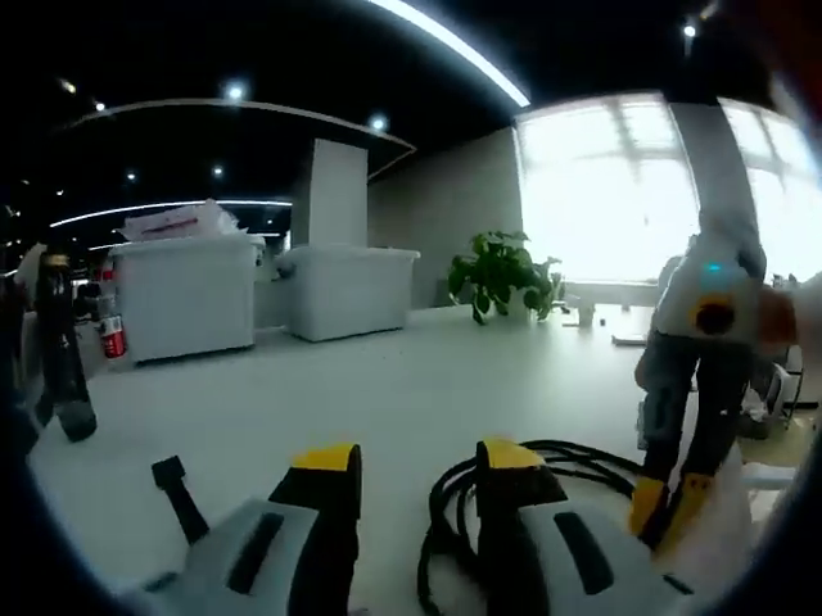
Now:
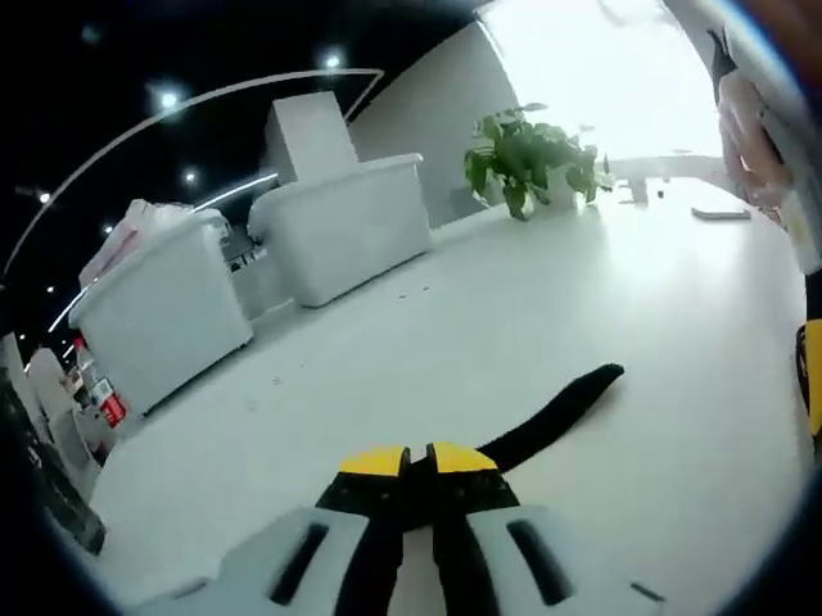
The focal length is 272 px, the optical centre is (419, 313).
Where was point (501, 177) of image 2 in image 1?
[475, 285]
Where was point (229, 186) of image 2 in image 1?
[248, 196]
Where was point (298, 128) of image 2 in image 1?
[327, 173]
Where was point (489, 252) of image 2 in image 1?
[445, 341]
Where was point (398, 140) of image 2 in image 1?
[407, 216]
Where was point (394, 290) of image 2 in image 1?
[372, 348]
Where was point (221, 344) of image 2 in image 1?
[230, 338]
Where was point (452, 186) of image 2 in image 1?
[439, 276]
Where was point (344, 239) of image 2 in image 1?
[346, 299]
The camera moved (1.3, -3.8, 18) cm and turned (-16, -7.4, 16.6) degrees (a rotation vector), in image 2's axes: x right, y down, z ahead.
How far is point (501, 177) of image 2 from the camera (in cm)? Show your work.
Same point in image 1: (475, 285)
Lens distortion: too large to triangulate
Depth by eye ~ 67.9 cm
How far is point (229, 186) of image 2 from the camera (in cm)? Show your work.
Same point in image 1: (248, 196)
Lens distortion: too large to triangulate
Depth by eye ~ 347.2 cm
